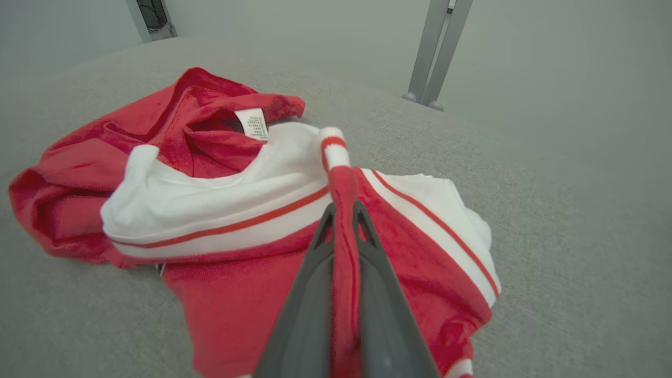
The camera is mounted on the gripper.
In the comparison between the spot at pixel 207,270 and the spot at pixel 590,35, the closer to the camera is the spot at pixel 207,270.
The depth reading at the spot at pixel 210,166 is 214 mm.
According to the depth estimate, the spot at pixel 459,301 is 143 mm from the camera.
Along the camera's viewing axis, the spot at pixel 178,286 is 155 mm out.
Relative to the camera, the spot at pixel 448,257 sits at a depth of 145 mm.
